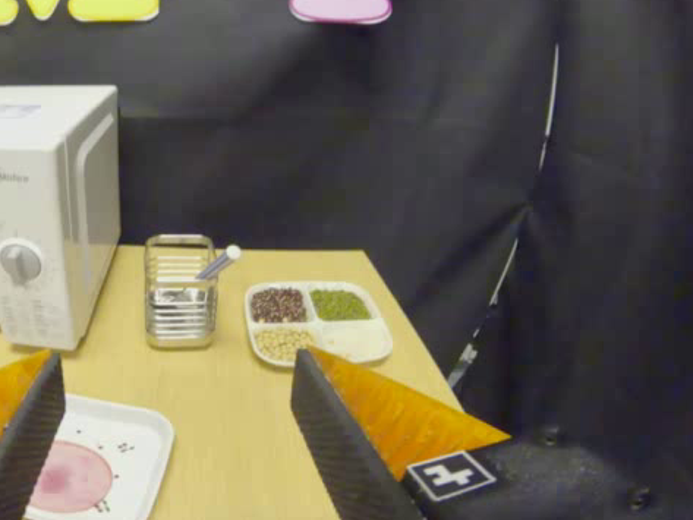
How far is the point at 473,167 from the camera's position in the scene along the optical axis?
2.704ft

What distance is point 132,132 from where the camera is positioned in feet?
2.070

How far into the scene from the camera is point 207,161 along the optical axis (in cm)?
68.8

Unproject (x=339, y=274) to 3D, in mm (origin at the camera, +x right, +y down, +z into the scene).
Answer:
(-10, 24, 688)

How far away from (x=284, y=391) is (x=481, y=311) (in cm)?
66.8

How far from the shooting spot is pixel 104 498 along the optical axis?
0.891 feet

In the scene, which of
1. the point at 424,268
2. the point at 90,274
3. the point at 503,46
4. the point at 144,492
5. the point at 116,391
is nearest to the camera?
the point at 144,492

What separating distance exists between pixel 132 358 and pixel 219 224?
1.177 feet

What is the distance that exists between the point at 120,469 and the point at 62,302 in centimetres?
18.5

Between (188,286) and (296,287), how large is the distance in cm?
17.2

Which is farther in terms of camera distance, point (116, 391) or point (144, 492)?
point (116, 391)

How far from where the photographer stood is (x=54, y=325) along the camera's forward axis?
383 millimetres

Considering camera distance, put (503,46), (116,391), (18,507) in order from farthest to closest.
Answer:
(503,46) > (116,391) > (18,507)

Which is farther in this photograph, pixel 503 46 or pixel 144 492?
pixel 503 46

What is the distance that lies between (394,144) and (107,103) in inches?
18.14

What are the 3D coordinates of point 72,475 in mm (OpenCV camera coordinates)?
(-179, 198, 279)

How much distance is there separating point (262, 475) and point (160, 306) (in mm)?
233

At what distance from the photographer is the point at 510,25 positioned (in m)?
0.711

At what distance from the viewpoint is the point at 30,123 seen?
0.338m

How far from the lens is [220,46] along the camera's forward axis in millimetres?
608

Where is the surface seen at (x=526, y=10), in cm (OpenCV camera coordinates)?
(38.0, -46.1, 70.5)

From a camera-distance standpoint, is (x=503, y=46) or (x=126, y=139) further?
(x=503, y=46)

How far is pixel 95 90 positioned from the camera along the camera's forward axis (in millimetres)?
534
